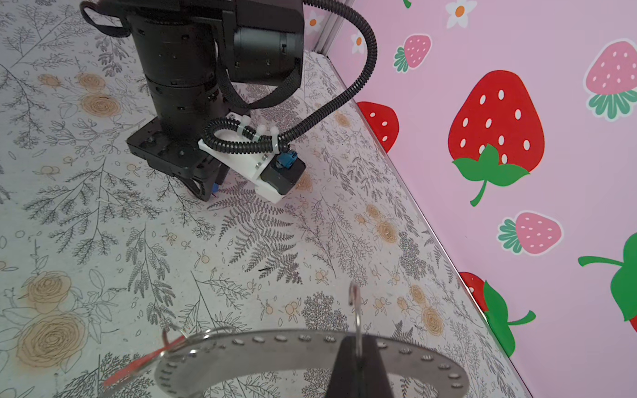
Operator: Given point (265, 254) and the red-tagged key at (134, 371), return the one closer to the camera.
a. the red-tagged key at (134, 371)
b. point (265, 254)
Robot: a
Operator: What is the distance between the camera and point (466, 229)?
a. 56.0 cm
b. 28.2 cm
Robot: a
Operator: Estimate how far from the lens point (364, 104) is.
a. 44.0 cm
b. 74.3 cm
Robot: b
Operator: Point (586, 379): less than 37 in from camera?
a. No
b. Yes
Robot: b
